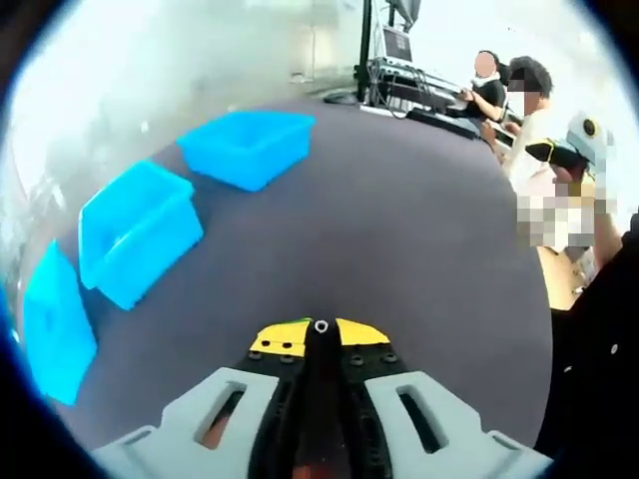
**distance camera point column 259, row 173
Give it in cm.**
20.6 cm

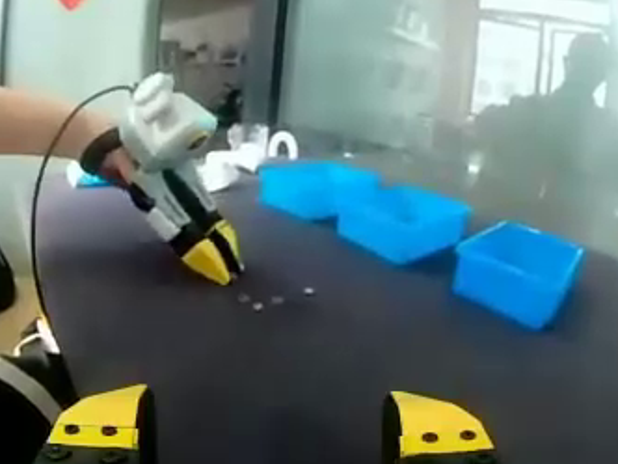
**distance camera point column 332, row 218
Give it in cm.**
57.3 cm

